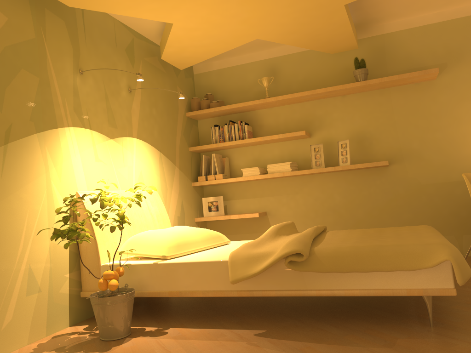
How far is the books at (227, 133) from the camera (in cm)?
460.2
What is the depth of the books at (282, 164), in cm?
438.7
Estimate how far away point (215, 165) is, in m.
4.62
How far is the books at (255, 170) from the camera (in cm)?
449.5
